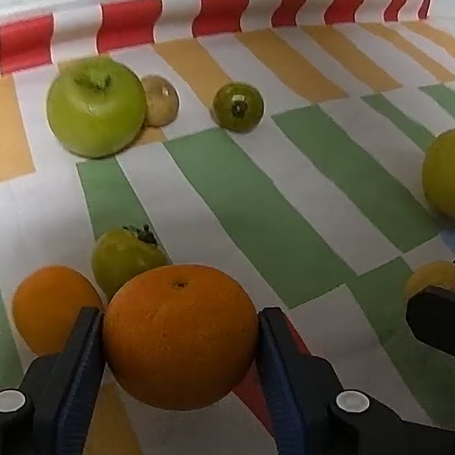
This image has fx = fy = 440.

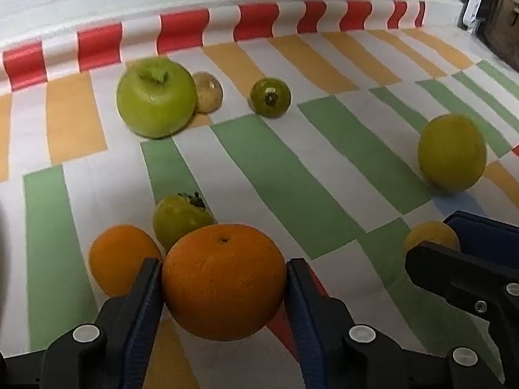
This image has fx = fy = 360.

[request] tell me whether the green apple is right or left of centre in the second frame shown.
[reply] Left
